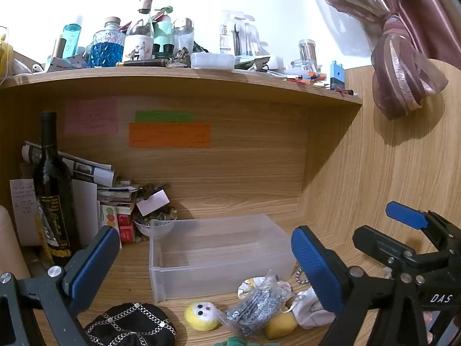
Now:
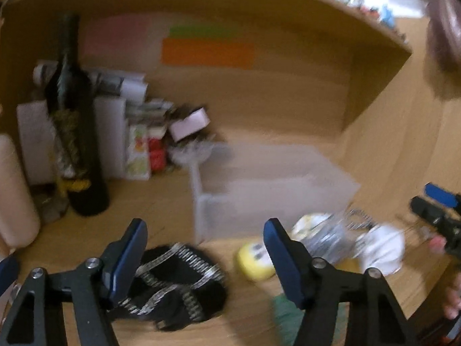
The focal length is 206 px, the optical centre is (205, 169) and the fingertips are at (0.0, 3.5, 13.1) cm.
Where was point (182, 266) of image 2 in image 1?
[142, 319]
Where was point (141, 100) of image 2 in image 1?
[110, 184]
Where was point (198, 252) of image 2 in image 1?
[157, 308]
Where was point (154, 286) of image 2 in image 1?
[118, 330]
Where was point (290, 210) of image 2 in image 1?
[238, 274]
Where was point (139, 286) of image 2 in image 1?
[107, 330]
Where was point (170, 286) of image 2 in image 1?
[130, 331]
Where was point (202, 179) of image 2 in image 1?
[162, 251]
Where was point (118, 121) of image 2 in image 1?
[92, 200]
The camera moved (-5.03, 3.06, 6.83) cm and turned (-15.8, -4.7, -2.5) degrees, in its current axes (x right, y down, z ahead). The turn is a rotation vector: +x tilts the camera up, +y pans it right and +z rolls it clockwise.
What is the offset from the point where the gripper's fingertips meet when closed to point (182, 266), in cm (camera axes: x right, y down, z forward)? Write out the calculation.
In image 1: (142, 319)
Lens distortion: too large to triangulate
Depth ~ 17.3 cm
Right of the camera ~ -2.1 cm
Down from the camera ~ 8.9 cm
Offset = (right, down, depth) - fingertips = (-2.1, 8.9, 17.3) - (0.0, 3.5, 13.1) = (-2.1, 5.4, 4.2) cm
Would closing now pinch that exact spot? no
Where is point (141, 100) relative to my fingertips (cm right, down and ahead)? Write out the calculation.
In image 1: (110, 184)
Lens distortion: too large to triangulate
Depth ~ 31.4 cm
Right of the camera ~ -10.6 cm
Down from the camera ~ -11.3 cm
Offset = (right, down, depth) - fingertips = (-10.6, -11.3, 31.4) - (0.0, 3.5, 13.1) = (-10.6, -14.8, 18.3) cm
Would closing now pinch that exact spot? no
